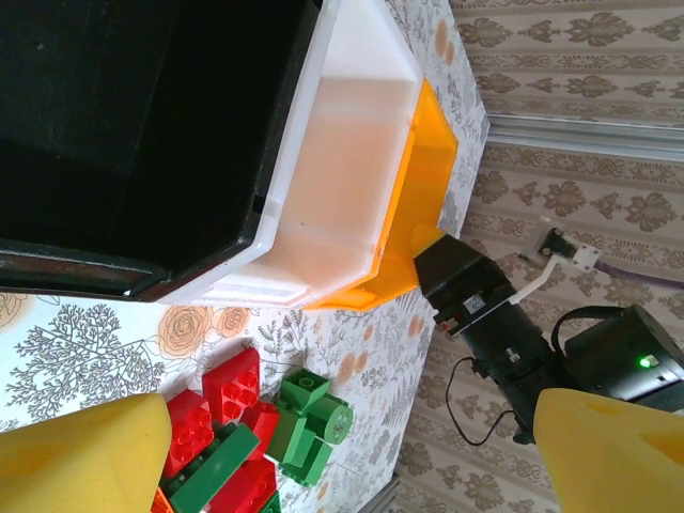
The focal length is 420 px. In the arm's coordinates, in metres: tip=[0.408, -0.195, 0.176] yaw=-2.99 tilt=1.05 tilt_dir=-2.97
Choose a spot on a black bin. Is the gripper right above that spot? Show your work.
Black bin: at (143, 109)
Where the gripper would land: (57, 286)
Error right in the image ≈ 0.073 m
Error up in the image ≈ 0.054 m
Image right, in the arm's axes = (cos(yaw), sin(yaw)) = (cos(-2.99), sin(-2.99)) = (-0.989, -0.151)
Image up, in the arm's axes = (-sin(yaw), cos(yaw)) = (0.151, -0.989)
Move = error right × image right + error up × image up = 0.073 × (-0.989, -0.151) + 0.054 × (0.151, -0.989) = (-0.064, -0.064) m
Goal = tip + move = (0.408, -0.195) + (-0.064, -0.064) = (0.344, -0.259) m
Distance to move = √((-0.064)² + (-0.064)²) = 0.091 m
Lined up (within 0.02 m)? 0.091 ≥ 0.02, so no
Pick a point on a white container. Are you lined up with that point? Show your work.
White container: at (324, 248)
Where the gripper would land: (57, 286)
Error right in the image ≈ 0.164 m
Error up in the image ≈ -0.047 m, after correcting for the viewing angle (in raw pixels, the point is above the landing spot)
Image right, in the arm's axes = (cos(yaw), sin(yaw)) = (cos(-2.99), sin(-2.99)) = (-0.989, -0.151)
Image up, in the arm's axes = (-sin(yaw), cos(yaw)) = (0.151, -0.989)
Move = error right × image right + error up × image up = 0.164 × (-0.989, -0.151) + (-0.047) × (0.151, -0.989) = (-0.169, 0.022) m
Goal = tip + move = (0.408, -0.195) + (-0.169, 0.022) = (0.239, -0.173) m
Distance to move = √((-0.169)² + 0.022²) = 0.170 m
Lined up (within 0.02 m)? 0.170 ≥ 0.02, so no
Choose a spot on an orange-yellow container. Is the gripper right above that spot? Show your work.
Orange-yellow container: at (423, 175)
Where the gripper would land: (57, 286)
Error right in the image ≈ 0.313 m
Error up in the image ≈ -0.027 m, after correcting for the viewing angle (in raw pixels, the point is above the landing spot)
Image right, in the arm's axes = (cos(yaw), sin(yaw)) = (cos(-2.99), sin(-2.99)) = (-0.989, -0.151)
Image up, in the arm's axes = (-sin(yaw), cos(yaw)) = (0.151, -0.989)
Move = error right × image right + error up × image up = 0.313 × (-0.989, -0.151) + (-0.027) × (0.151, -0.989) = (-0.314, -0.021) m
Goal = tip + move = (0.408, -0.195) + (-0.314, -0.021) = (0.094, -0.216) m
Distance to move = √((-0.314)² + (-0.021)²) = 0.315 m
Lined up (within 0.02 m)? 0.315 ≥ 0.02, so no
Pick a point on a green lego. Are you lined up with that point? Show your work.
Green lego: at (217, 464)
Where the gripper would land: (57, 286)
Error right in the image ≈ 0.057 m
Error up in the image ≈ -0.163 m
Image right, in the arm's axes = (cos(yaw), sin(yaw)) = (cos(-2.99), sin(-2.99)) = (-0.989, -0.151)
Image up, in the arm's axes = (-sin(yaw), cos(yaw)) = (0.151, -0.989)
Move = error right × image right + error up × image up = 0.057 × (-0.989, -0.151) + (-0.163) × (0.151, -0.989) = (-0.081, 0.153) m
Goal = tip + move = (0.408, -0.195) + (-0.081, 0.153) = (0.327, -0.042) m
Distance to move = √((-0.081)² + 0.153²) = 0.173 m
Lined up (within 0.02 m)? 0.173 ≥ 0.02, so no
